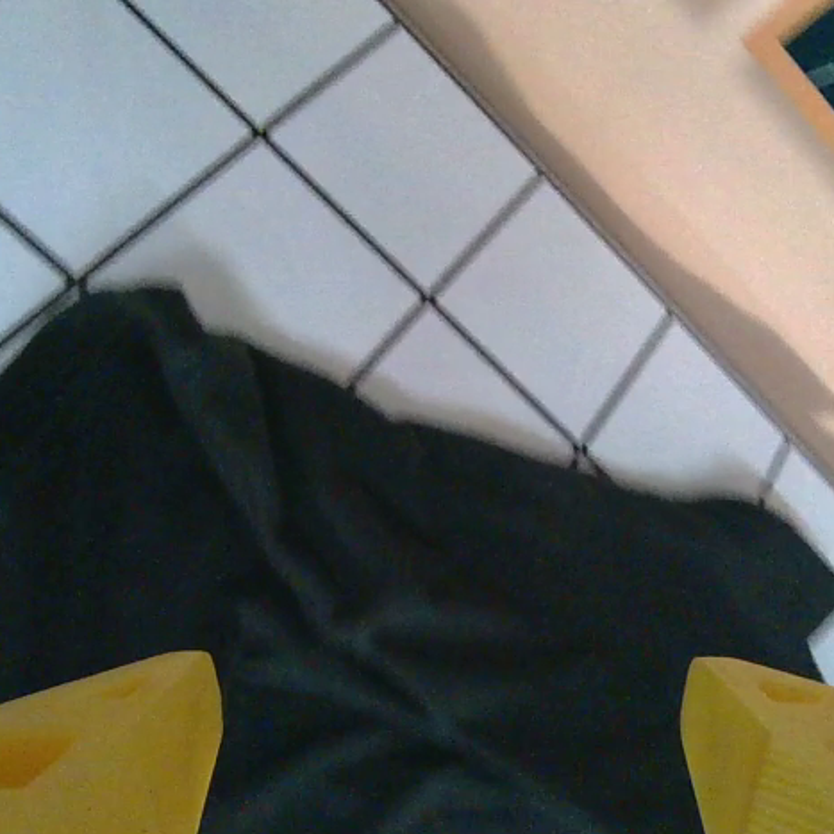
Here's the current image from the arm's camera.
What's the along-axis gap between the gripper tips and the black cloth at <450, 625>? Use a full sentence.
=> Moving straight along its axis, the tool tip reaches the level of the black cloth at <450, 625> after 14.9 cm.
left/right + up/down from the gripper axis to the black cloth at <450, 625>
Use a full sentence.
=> To center the black cloth at <450, 625> on the tool axis, the gripper moves 0.2 cm right and 12.1 cm down.
